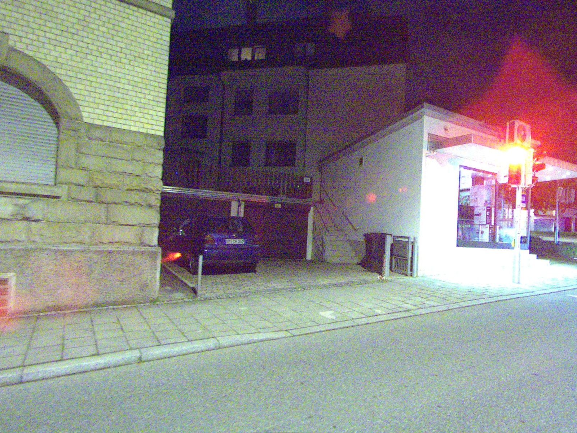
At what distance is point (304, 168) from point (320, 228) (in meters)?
4.95

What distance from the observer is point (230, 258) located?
8.37 meters

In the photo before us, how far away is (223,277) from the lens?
7980 millimetres

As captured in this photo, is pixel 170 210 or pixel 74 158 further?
pixel 170 210

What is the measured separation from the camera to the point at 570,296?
7169 millimetres

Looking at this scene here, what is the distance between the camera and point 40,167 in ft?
17.3

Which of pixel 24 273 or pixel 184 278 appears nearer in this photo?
pixel 24 273

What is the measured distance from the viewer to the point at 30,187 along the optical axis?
5006 mm

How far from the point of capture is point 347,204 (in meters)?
13.6

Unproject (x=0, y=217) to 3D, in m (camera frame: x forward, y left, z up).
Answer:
(4.86, 3.92, -0.01)

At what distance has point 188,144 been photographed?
19659 millimetres

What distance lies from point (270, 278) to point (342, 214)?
6.71 meters

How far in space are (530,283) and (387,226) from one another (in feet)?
12.2

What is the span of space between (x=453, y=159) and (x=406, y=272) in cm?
335

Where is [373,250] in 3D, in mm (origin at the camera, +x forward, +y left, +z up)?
(10072, -2423, -943)

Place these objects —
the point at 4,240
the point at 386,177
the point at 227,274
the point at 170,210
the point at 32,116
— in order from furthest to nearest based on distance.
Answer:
the point at 170,210 > the point at 386,177 > the point at 227,274 > the point at 32,116 > the point at 4,240

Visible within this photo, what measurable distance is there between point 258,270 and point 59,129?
530 cm

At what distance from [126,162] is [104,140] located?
16.7 inches

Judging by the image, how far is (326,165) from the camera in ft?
52.7

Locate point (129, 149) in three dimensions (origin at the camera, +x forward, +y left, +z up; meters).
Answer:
(5.65, 2.53, 1.03)

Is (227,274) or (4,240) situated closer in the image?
(4,240)

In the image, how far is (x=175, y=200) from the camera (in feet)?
40.6

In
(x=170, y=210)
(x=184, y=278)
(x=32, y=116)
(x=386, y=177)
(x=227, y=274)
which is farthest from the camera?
(x=170, y=210)
